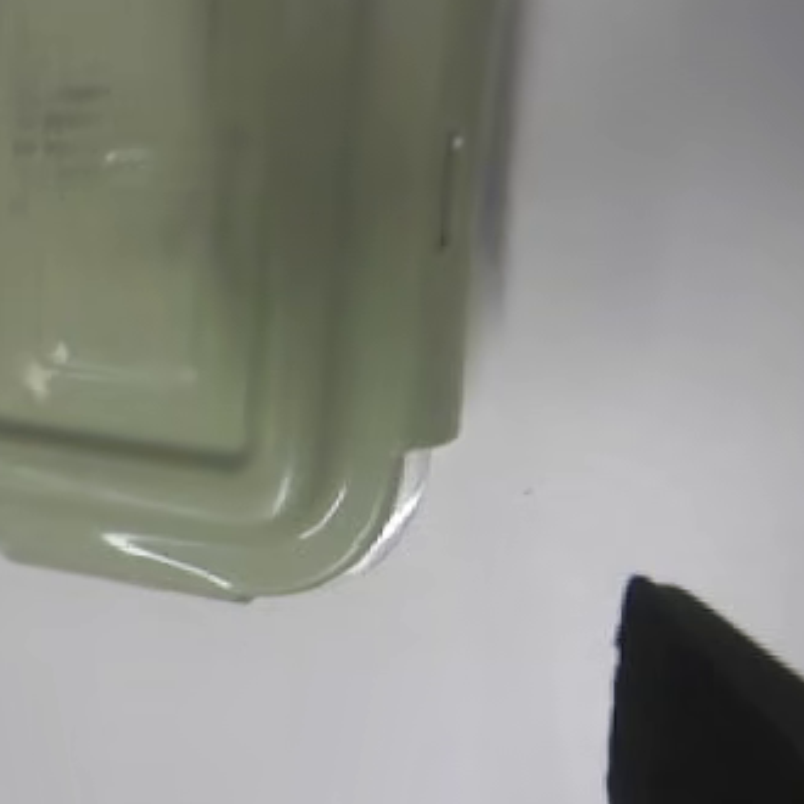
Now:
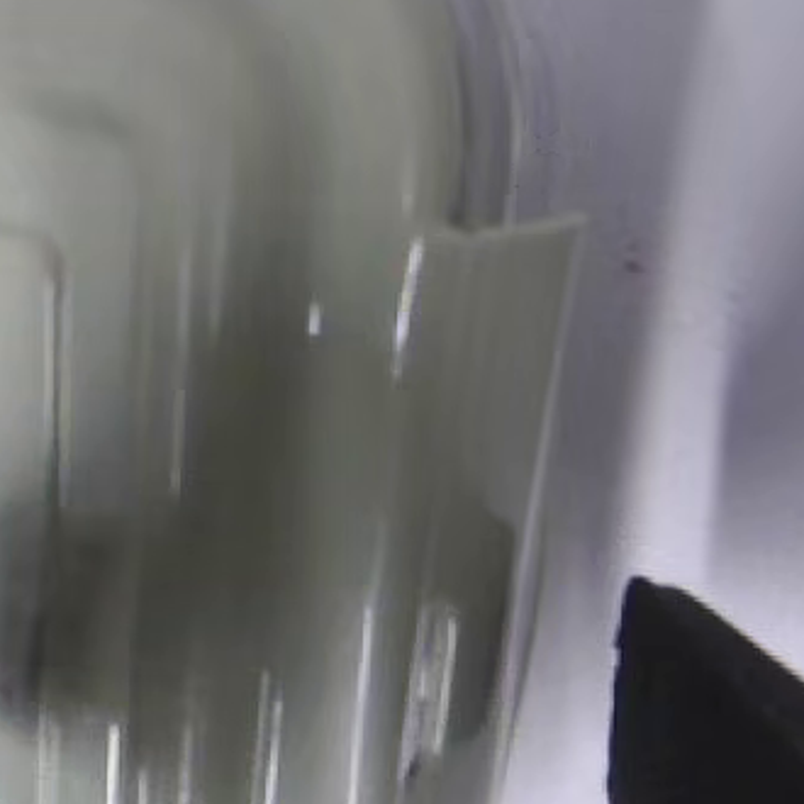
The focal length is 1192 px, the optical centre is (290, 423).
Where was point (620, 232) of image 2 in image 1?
[489, 7]
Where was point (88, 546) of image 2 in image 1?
[231, 136]
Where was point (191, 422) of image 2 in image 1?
[306, 33]
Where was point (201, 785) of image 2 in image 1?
[312, 276]
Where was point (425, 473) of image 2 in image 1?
[443, 50]
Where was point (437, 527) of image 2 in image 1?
[449, 88]
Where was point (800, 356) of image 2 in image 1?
[602, 67]
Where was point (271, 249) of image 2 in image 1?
out of view
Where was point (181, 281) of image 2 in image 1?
out of view
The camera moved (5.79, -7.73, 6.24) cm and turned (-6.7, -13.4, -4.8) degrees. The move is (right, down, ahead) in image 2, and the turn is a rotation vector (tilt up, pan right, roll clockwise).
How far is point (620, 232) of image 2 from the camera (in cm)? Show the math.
Same point in image 1: (489, 7)
Lens distortion: small
Corrected for the turn = (489, 7) rotated by (6.7, 13.4, 4.8) degrees = (858, -163)
Parallax in y = -163 - 232 = -395 px
Pixels from centre = -163 - 423 = -586 px
Depth = (focal length * move down - pixels from centre * move ahead) / parallax = (1192 * (-7.73) - (-586) * 6.24) / (-395) = (-9214.16 - (-3656.64)) / (-395) = -5557.52 / (-395) = 14.1 cm
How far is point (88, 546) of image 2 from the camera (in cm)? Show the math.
Same point in image 1: (231, 136)
Lens distortion: small
Corrected for the turn = (231, 136) rotated by (6.7, 13.4, 4.8) degrees = (547, -16)
Parallax in y = -16 - 546 = -562 px
Pixels from centre = -16 - 423 = -439 px
Depth = (focal length * move down - pixels from centre * move ahead) / parallax = (1192 * (-7.73) - (-439) * 6.24) / (-562) = (-9214.16 - (-2739.36)) / (-562) = -6474.8 / (-562) = 11.5 cm
